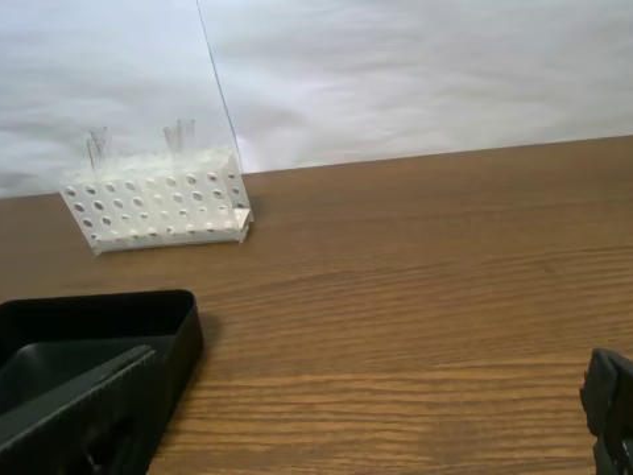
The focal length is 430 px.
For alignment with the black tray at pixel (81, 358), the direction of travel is left.
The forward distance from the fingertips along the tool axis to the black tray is 184 millimetres.
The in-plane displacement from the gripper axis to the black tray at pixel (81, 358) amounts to 242 millimetres to the left and 175 millimetres down.
